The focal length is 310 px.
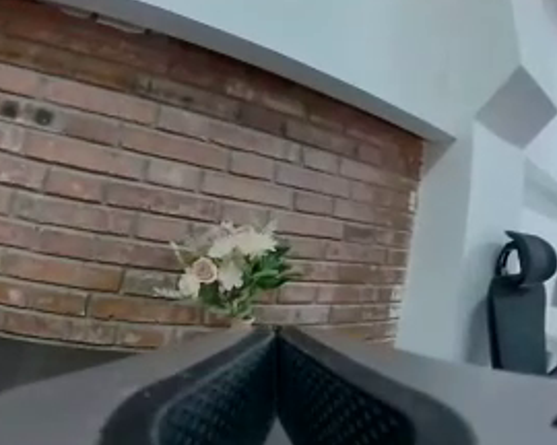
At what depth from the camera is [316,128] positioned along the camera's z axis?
790 mm

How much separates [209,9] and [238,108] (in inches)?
9.36

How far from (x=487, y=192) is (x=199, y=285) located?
0.906m

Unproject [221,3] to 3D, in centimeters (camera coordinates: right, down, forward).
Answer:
(-11.0, -42.0, 49.8)

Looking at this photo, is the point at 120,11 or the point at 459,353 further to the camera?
the point at 459,353

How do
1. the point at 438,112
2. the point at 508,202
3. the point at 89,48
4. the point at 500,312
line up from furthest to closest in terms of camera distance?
the point at 508,202
the point at 438,112
the point at 500,312
the point at 89,48

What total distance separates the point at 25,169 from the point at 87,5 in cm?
34.4

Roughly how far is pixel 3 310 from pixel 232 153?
59.0 cm

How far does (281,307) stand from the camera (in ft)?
2.602

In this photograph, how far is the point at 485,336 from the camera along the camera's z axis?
93.0 cm

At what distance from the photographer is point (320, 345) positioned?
100 mm

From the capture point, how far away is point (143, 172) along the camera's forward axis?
1.974 feet

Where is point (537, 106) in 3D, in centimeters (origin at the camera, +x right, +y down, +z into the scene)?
(88.9, -36.4, 82.8)

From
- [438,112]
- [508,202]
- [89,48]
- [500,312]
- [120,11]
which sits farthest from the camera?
[508,202]

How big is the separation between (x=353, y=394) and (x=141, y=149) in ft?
2.064

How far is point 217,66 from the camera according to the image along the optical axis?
2.118 ft

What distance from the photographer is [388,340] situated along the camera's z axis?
39.55 inches

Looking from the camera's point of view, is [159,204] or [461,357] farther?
[461,357]

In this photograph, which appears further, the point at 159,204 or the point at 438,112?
the point at 438,112

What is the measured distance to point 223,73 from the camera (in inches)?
25.77

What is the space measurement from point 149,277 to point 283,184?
378mm

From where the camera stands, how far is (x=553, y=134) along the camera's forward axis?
4.696 feet

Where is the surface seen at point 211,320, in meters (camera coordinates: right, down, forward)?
(-0.153, 0.229, 0.707)
